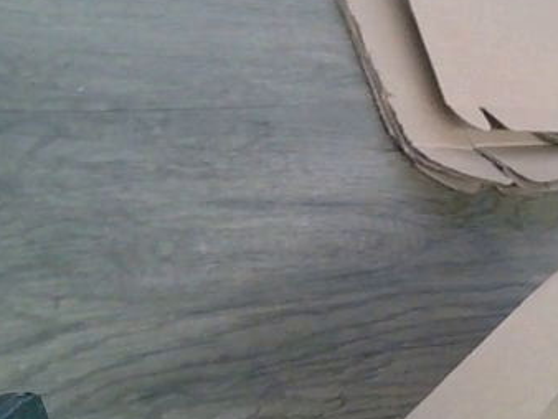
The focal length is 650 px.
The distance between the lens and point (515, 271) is 0.42 m.
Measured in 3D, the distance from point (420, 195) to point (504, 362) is 0.23 m.
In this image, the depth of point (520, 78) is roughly 0.48 m.
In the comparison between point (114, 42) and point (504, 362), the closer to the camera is point (504, 362).
